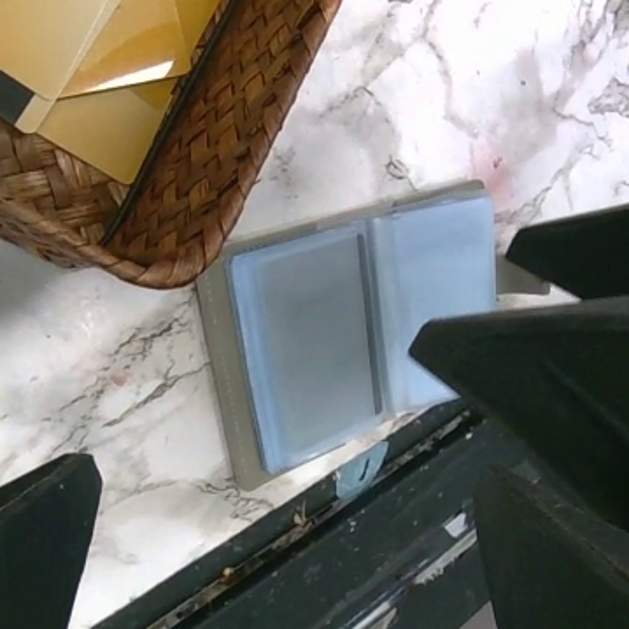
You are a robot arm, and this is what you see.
Q: To put the brown woven tray @ (289, 0) where the gold credit card @ (28, 18) is, should it go right or left in the photo?
A: left
Q: Would moving the gripper ahead by 3 inches leave its fingertips short of the gold credit card @ (28, 18)?
A: yep
